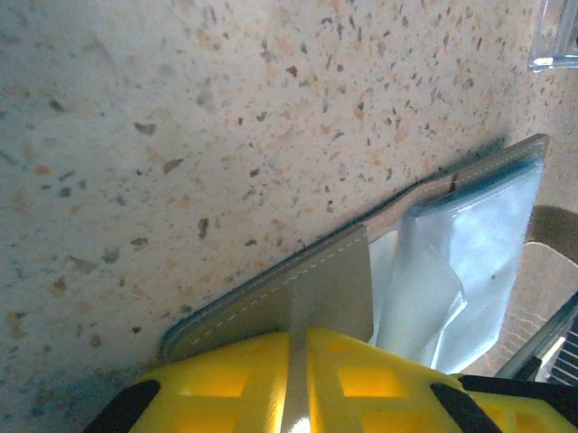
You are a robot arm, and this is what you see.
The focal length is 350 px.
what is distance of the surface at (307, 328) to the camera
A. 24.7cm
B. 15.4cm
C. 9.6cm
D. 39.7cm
C. 9.6cm
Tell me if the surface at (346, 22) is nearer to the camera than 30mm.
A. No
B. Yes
A. No
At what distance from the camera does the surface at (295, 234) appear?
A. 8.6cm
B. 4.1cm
A. 8.6cm
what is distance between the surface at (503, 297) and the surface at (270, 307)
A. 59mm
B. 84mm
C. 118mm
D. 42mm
C. 118mm
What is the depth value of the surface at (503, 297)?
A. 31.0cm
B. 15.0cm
B. 15.0cm
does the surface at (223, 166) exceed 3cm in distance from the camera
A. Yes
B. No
A. Yes
